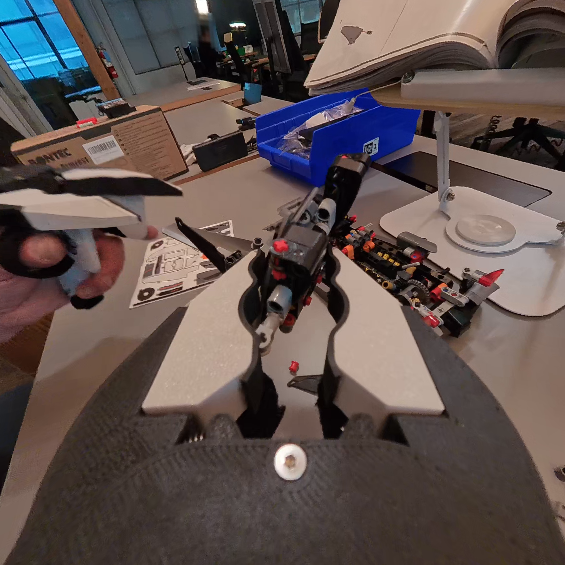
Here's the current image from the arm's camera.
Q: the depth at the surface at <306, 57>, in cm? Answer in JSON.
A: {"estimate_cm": 325.6}
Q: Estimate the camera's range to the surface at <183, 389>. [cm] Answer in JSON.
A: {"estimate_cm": 6.8}
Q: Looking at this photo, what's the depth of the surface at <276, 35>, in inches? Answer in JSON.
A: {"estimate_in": 51.8}
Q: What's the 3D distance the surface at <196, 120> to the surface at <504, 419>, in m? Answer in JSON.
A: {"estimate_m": 1.416}
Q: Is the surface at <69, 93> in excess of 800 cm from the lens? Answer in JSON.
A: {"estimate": false}
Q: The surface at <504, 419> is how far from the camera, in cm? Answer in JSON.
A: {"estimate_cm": 5.9}
